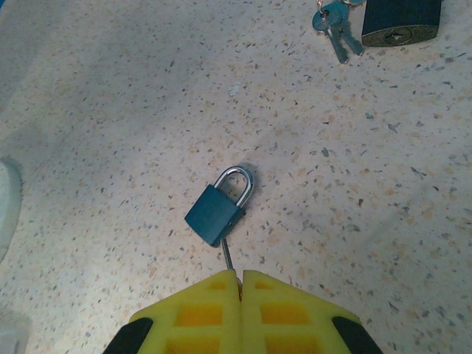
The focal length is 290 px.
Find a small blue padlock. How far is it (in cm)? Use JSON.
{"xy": [214, 214], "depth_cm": 14.8}
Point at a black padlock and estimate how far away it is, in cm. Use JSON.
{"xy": [394, 22], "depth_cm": 13.2}
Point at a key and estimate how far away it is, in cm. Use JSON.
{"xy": [325, 21], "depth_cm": 16.0}
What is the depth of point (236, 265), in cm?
14.5
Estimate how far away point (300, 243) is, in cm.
13.4
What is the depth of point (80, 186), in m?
0.218
